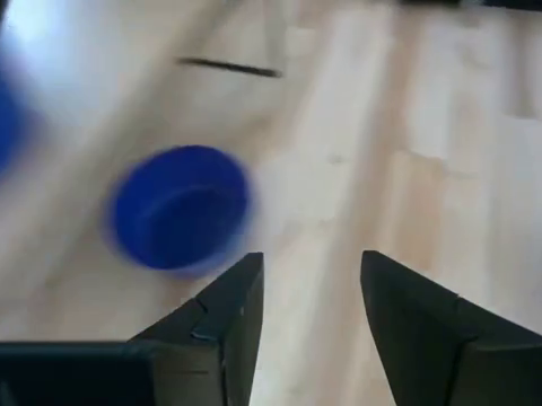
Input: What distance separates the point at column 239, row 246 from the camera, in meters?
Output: ~0.325 meters
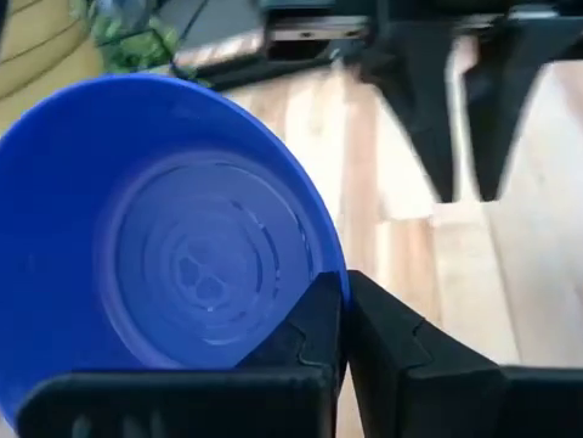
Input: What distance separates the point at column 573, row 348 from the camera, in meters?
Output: ~0.243 meters
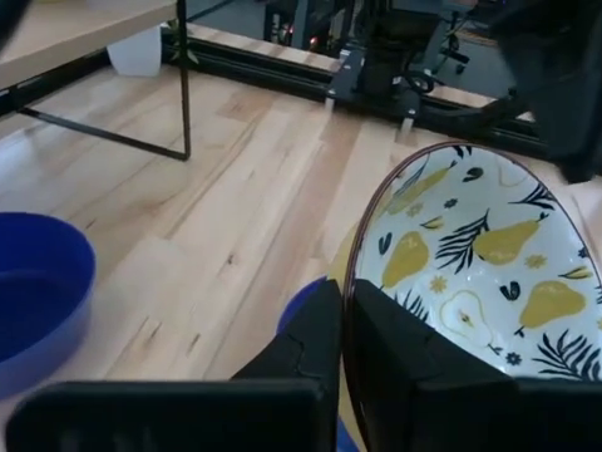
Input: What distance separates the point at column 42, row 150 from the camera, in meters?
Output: ~0.405 meters
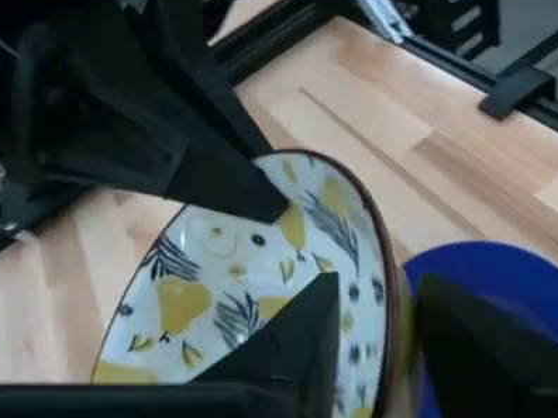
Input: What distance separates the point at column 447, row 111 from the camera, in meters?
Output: ~0.369 meters
